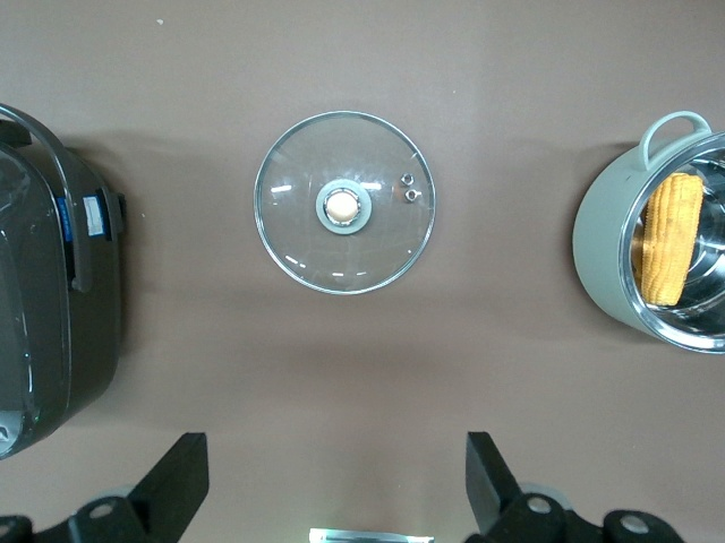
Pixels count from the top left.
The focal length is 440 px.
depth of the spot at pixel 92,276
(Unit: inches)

It's 20.3 inches away.

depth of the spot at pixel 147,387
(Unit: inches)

It's 25.0 inches away.

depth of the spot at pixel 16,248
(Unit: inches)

It's 16.8 inches away.

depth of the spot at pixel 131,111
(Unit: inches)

It's 22.3 inches away.

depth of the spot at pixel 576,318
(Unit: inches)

It's 23.9 inches away.

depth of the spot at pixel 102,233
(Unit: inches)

It's 20.9 inches away.

